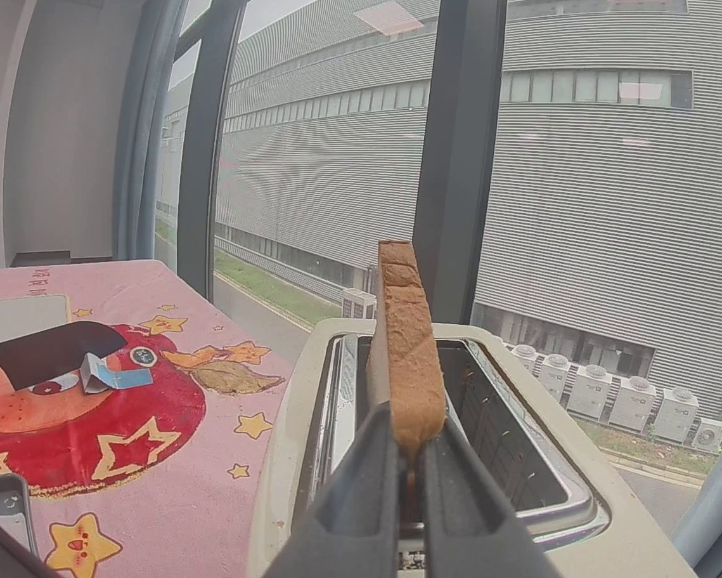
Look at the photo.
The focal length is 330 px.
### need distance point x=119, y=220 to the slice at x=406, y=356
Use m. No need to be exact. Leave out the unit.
2.52

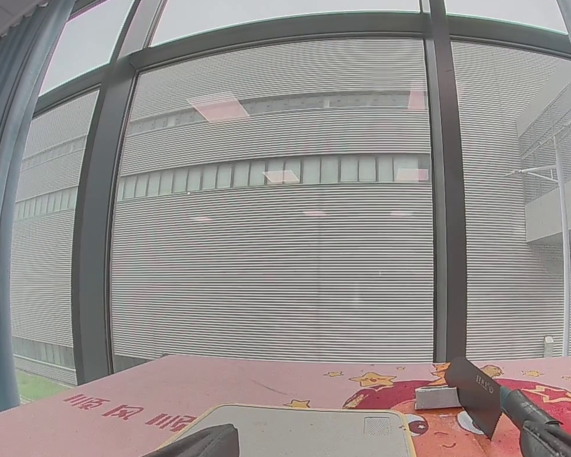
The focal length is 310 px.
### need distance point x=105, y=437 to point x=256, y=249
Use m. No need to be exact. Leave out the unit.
0.87

